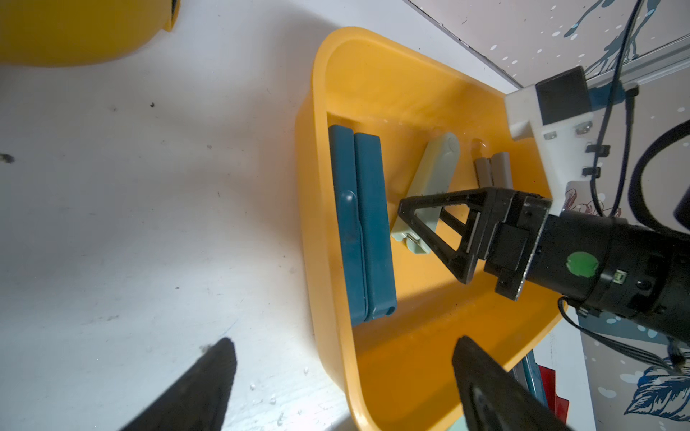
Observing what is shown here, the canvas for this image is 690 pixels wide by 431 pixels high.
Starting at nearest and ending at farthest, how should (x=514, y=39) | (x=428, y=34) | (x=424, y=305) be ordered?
1. (x=424, y=305)
2. (x=428, y=34)
3. (x=514, y=39)

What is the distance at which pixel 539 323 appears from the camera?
25.8cm

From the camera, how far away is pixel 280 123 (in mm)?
197

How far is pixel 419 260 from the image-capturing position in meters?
0.260

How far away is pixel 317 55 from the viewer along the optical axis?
0.139m

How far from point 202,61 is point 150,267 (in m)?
0.133

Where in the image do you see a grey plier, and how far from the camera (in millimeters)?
(492,168), 326 millimeters

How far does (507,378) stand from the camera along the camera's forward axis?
71 millimetres

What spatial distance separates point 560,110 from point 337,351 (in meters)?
0.204

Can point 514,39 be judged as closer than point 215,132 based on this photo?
No

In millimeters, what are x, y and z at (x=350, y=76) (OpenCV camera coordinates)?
(5, -98, 190)

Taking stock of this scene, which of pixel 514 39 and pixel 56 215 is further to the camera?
pixel 514 39

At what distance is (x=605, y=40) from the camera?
0.455 metres

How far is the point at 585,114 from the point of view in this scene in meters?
0.159

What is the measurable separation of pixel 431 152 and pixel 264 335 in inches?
9.05

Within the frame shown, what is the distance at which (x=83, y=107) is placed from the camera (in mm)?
133

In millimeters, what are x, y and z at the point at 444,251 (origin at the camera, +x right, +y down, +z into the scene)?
(77, 29, 185)

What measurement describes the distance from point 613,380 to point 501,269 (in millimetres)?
636
